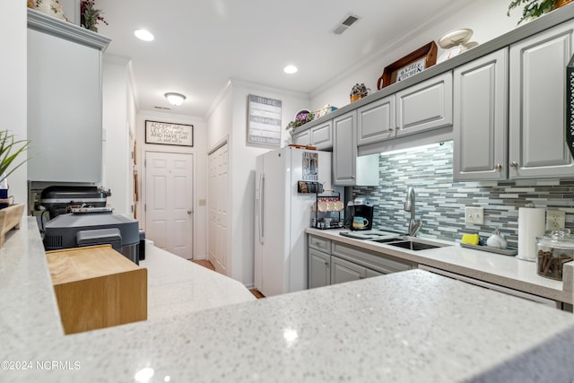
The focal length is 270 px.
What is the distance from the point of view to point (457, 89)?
1.74m

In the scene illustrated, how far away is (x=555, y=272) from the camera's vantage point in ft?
3.80

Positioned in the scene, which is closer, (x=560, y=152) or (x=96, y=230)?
(x=96, y=230)

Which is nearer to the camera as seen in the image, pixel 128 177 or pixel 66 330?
pixel 66 330

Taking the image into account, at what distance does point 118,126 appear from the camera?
277 centimetres

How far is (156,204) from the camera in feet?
15.6

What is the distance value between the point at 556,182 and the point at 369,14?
1741 mm

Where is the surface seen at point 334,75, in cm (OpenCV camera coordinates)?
(58, -141, 326)

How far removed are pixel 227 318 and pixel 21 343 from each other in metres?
0.19

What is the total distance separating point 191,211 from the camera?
501cm

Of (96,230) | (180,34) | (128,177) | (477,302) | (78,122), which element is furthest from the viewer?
(128,177)

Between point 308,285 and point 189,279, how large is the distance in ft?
5.91

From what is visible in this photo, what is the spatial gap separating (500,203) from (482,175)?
0.32 meters

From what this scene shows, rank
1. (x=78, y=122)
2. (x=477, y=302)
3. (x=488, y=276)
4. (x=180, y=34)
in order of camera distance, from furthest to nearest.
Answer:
(x=180, y=34) > (x=78, y=122) > (x=488, y=276) > (x=477, y=302)

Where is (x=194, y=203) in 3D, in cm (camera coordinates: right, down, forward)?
(-174, 22, 503)

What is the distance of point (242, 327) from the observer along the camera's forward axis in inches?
12.1

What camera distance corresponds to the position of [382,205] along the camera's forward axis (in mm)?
2703

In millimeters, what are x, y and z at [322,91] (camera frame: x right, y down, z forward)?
(478, -1344, 3621)

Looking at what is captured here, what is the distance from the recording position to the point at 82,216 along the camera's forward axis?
122 centimetres

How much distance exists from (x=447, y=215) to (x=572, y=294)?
110 cm

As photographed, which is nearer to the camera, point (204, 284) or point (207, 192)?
point (204, 284)

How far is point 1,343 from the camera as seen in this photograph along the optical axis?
0.25 meters

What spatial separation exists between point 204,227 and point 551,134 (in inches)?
189
